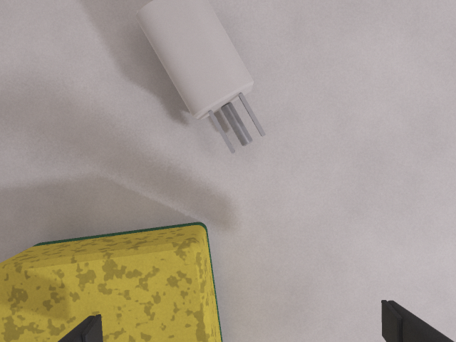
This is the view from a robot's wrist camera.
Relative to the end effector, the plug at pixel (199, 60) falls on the left.
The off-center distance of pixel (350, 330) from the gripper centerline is 0.047 m right.
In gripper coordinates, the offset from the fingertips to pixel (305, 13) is 0.027 m right, 0.108 m up and 0.052 m forward.
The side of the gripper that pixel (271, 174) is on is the right.
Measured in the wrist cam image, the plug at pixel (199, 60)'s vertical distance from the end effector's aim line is 0.085 m up.
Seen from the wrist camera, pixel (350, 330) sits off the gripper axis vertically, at 0.024 m down.
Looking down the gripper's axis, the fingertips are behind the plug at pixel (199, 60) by 0.020 m.
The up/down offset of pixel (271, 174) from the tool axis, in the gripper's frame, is 0.043 m up.
